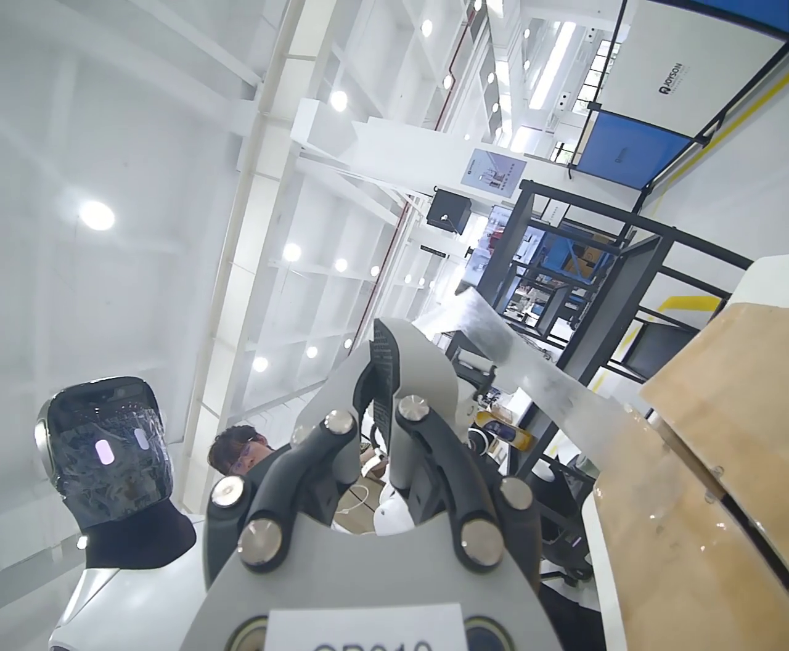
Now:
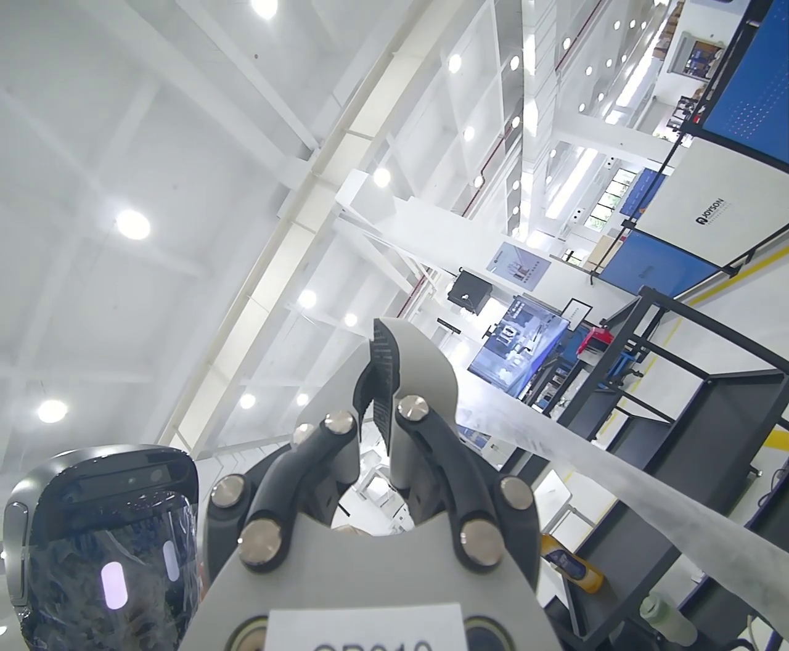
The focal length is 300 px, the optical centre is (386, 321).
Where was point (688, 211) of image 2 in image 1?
[649, 83]
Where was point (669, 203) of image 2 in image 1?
[625, 79]
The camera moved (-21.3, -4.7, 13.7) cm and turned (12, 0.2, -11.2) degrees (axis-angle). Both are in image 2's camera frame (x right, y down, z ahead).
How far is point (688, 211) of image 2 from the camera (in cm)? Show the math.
Same point in image 1: (649, 83)
Lens distortion: too large to triangulate
Depth: about 242.9 cm
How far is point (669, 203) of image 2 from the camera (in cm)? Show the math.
Same point in image 1: (625, 79)
Lens distortion: too large to triangulate
Depth: about 250.2 cm
